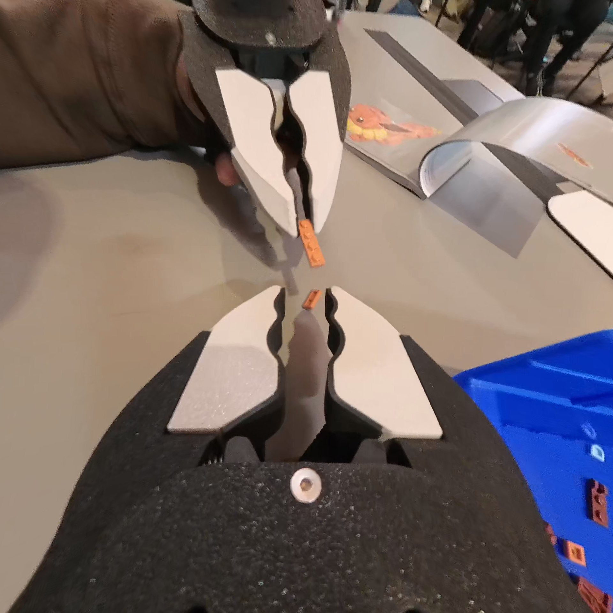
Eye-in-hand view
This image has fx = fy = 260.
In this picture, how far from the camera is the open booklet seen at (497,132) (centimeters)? Around 21.1 cm.
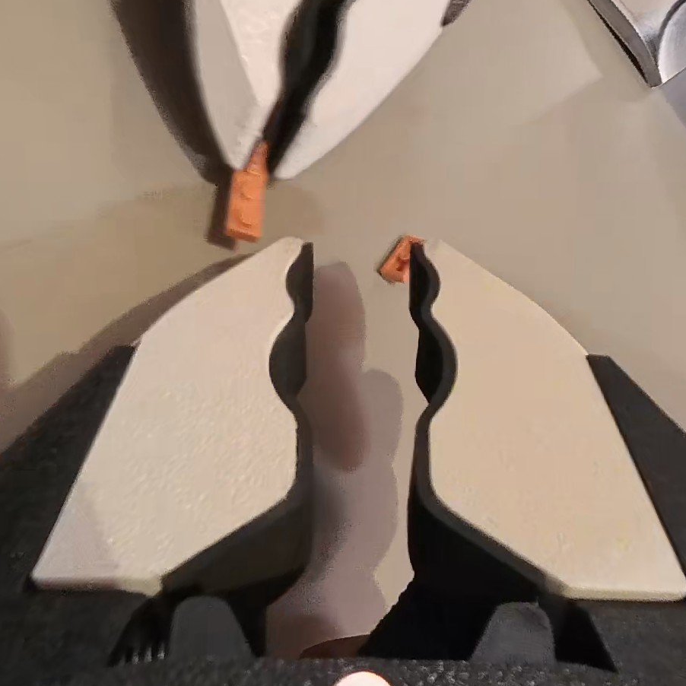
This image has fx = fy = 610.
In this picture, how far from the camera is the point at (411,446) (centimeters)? Around 16.9 cm.
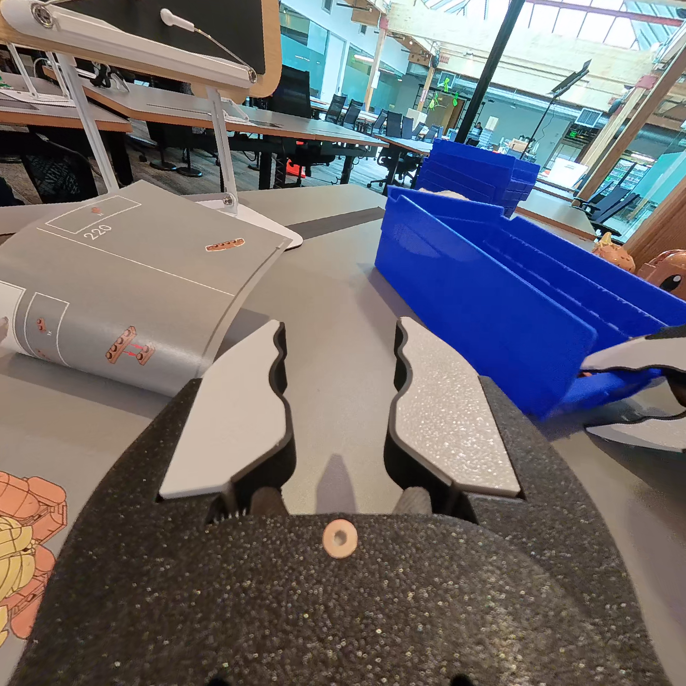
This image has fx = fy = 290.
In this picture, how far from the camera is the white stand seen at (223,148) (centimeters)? Around 37.6 cm.
